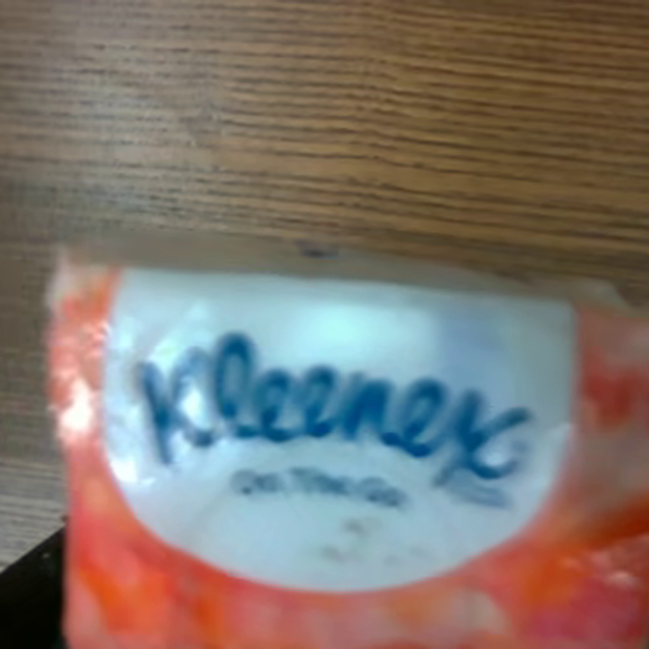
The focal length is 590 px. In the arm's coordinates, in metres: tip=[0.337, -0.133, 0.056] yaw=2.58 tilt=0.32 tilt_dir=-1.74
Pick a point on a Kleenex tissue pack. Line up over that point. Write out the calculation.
Kleenex tissue pack: at (357, 449)
Spot straight below the gripper: (367, 410)
Gap right in the picture: about 0.007 m
Gap up in the picture: about 0.027 m, ignoring height (the point only appears below the landing spot because of the viewpoint)
Picture right, in the arm's axes = (cos(yaw), sin(yaw)) = (cos(2.58), sin(2.58)) = (-0.846, 0.533)
Picture up, in the arm's axes = (-sin(yaw), cos(yaw)) = (-0.533, -0.846)
Move = gap right * picture right + gap up * picture up = 0.007 * (-0.846, 0.533) + 0.027 * (-0.533, -0.846) = (-0.020, -0.019) m
New position = tip + move = (0.337, -0.133) + (-0.020, -0.019) = (0.317, -0.152) m
Distance to move = sqrt((-0.020)^2 + (-0.019)^2) = 0.028 m
Lined up before the move (within 0.02 m)? 0.028 >= 0.02, so no
